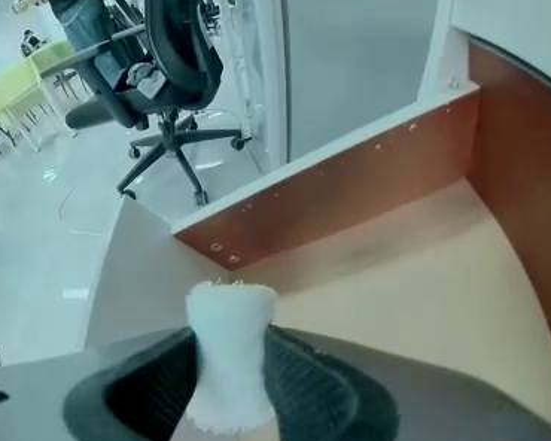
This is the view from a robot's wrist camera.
Along the camera's viewing axis, the open drawer @ column 352, row 178 is 16.8 cm out.
The vector from pixel column 426, row 212 to pixel column 84, row 262 has a length of 109.5 cm.
Along the camera's viewing axis, pixel column 198, row 243 is 20.3 cm out.
Pixel column 84, row 262 and pixel column 209, row 319 differ in depth, and the closer of them is pixel column 209, row 319.
Of pixel column 102, row 133 and pixel column 426, row 212, the camera is farther from pixel column 102, row 133.
The estimated depth of pixel column 250, row 246 from the camera is 22.2 cm.
